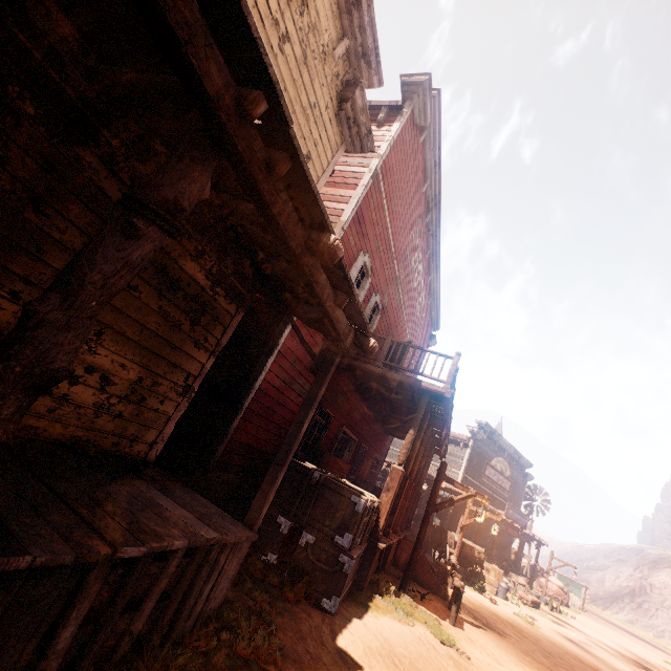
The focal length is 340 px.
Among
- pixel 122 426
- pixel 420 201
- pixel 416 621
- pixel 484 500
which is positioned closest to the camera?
pixel 122 426

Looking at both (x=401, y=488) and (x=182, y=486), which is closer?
(x=182, y=486)

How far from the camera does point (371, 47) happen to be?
20.1ft

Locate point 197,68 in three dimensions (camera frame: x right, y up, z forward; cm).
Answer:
(-69, 133, 167)

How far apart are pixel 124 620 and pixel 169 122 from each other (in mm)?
4123

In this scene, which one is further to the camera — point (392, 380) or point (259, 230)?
point (392, 380)

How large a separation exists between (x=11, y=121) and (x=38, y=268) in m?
1.15

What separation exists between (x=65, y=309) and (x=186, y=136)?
1.24 metres

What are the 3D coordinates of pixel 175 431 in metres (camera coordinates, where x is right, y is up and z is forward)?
(-3.10, -1.86, 6.50)

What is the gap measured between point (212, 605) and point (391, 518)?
21.7 ft

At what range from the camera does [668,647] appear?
4269 centimetres

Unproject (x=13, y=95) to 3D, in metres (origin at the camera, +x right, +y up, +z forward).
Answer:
(-2.47, 1.84, 2.57)

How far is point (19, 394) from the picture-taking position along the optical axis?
1581 mm

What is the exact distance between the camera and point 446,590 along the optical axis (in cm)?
1098

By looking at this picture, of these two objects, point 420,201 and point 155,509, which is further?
point 420,201

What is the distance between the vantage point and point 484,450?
77.8 ft

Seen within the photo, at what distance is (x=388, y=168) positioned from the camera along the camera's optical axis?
364 inches

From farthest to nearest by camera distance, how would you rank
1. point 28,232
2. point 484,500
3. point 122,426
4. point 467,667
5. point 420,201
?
point 420,201 → point 484,500 → point 467,667 → point 122,426 → point 28,232

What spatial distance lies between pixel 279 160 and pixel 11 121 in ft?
7.25

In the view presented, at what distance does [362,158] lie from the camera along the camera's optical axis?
880 centimetres

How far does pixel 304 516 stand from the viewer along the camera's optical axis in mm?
6043

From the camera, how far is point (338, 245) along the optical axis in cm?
280

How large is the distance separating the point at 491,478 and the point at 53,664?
2703 centimetres
